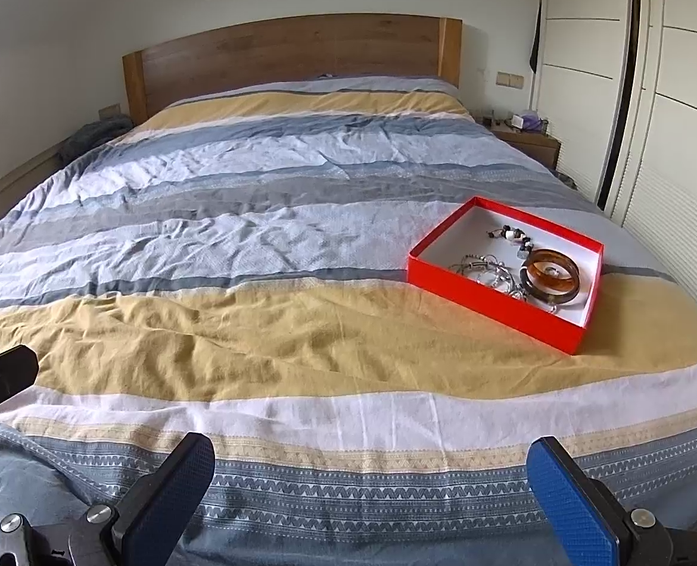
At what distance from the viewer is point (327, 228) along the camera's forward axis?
51.4 centimetres

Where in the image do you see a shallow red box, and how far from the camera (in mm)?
(488, 301), 352 mm

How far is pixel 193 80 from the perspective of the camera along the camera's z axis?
166.5cm

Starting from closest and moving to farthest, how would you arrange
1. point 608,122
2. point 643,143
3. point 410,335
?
point 410,335 → point 643,143 → point 608,122

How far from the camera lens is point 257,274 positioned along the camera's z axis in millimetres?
435

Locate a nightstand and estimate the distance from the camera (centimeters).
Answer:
(530, 143), 161.6 centimeters

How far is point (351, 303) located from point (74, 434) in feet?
0.99

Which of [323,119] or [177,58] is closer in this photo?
[323,119]

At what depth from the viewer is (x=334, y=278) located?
416 mm

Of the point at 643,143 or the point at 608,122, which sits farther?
the point at 608,122

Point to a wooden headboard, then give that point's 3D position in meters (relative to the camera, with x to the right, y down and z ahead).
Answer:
(291, 56), at (-0.309, -1.194, 1.648)

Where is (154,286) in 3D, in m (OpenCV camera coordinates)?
(-0.247, -0.002, 0.423)

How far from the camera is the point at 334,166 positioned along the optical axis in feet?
2.49

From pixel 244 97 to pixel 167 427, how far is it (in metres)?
1.56

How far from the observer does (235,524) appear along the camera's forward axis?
19.9 centimetres

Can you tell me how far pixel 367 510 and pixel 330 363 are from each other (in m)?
0.14

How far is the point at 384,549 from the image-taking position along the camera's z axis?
191 millimetres

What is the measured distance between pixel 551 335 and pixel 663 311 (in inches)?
8.61

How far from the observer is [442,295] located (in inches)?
15.25

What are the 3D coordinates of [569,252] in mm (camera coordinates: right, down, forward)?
(308, -52, 452)
